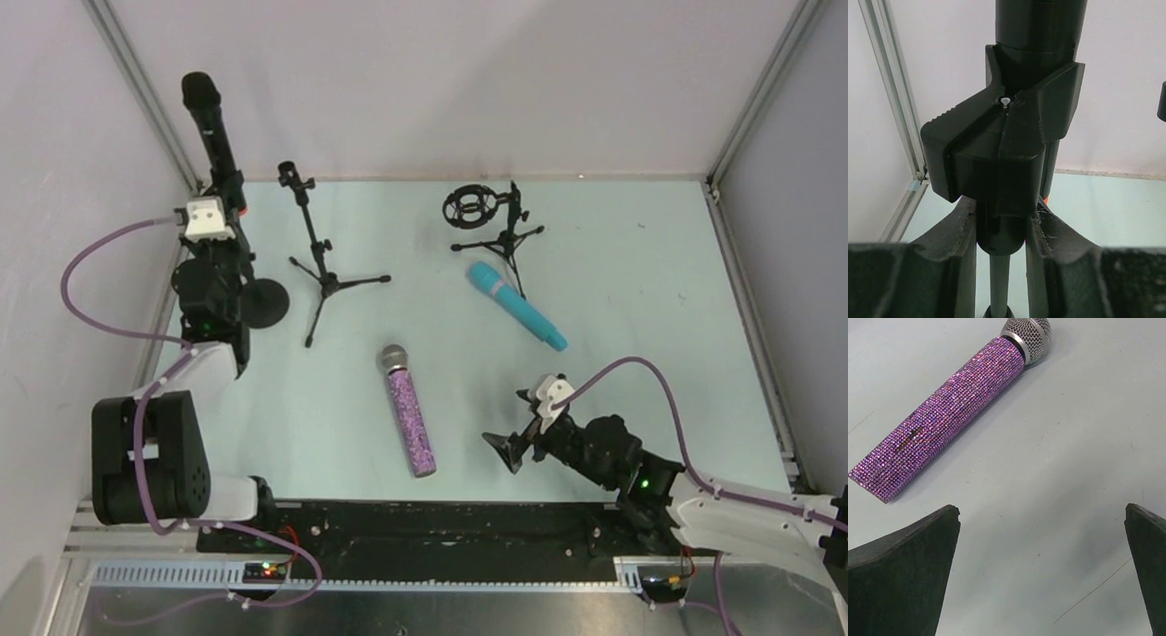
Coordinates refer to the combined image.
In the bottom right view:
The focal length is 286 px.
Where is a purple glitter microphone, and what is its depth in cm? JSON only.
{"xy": [938, 417], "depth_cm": 23.5}
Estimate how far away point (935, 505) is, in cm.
23.6
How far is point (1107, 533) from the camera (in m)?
0.224
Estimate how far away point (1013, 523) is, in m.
0.228
